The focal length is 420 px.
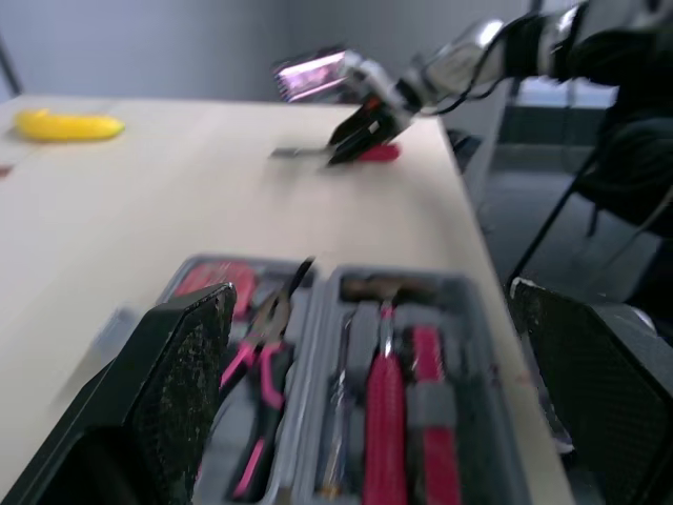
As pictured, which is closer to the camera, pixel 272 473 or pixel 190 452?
pixel 190 452

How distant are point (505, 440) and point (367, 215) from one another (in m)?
0.268

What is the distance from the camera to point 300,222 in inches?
17.02

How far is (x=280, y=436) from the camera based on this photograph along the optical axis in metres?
0.230

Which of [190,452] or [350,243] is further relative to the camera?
[350,243]

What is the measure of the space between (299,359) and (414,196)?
10.66 inches

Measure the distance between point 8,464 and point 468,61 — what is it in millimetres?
519

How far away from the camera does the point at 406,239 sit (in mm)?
409

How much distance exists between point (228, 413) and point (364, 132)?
378mm

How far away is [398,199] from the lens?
1.541 feet

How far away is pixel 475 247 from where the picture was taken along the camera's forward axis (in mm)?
400

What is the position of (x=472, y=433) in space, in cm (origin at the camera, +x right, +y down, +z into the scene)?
(7.6, 10.1, 24.1)

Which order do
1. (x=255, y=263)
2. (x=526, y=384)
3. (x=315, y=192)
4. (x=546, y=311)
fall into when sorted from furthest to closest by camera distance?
(x=315, y=192), (x=255, y=263), (x=526, y=384), (x=546, y=311)

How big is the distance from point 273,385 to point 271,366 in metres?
0.013

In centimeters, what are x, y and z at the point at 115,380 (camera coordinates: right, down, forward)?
(-3.3, 1.8, 6.0)

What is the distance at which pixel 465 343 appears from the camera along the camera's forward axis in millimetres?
288

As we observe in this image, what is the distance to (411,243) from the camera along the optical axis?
402mm

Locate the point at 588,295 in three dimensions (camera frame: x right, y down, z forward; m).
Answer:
(0.049, 0.007, 0.081)

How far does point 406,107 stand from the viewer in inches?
19.71

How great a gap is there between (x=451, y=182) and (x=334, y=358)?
0.308 metres

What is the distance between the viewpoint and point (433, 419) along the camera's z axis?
0.775 ft

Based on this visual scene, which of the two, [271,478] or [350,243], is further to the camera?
[350,243]

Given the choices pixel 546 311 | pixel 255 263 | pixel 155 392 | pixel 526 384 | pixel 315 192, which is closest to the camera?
pixel 155 392
